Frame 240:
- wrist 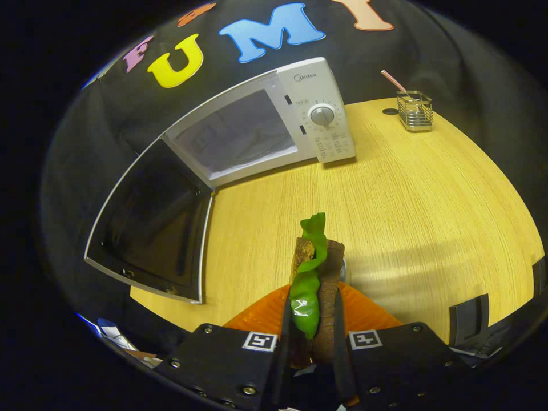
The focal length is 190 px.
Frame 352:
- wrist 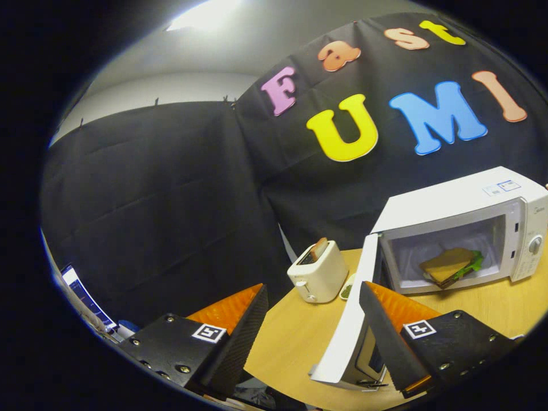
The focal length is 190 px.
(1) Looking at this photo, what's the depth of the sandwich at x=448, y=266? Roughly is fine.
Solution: around 26 centimeters
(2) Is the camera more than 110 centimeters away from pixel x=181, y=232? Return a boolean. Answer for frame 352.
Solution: false
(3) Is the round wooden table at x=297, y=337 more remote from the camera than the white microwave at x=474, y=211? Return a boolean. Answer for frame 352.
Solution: true
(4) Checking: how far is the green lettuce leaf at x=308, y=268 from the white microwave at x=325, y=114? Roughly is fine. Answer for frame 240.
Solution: around 27 centimeters
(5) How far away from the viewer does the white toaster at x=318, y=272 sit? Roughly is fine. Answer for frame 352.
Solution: around 47 centimeters
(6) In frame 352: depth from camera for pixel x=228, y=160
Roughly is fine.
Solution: around 100 centimeters
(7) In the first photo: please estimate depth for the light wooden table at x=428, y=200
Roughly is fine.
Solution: around 22 centimeters
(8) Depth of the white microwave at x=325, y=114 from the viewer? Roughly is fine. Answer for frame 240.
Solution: around 26 centimeters
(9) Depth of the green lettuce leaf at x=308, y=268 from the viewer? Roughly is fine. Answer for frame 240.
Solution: around 12 centimeters
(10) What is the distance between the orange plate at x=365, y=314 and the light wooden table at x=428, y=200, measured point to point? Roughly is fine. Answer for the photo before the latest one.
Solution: around 26 centimeters
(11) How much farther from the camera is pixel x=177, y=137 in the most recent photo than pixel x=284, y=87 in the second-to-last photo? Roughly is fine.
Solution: 61 centimeters
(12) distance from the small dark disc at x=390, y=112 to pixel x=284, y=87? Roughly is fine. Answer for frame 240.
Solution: around 38 centimeters
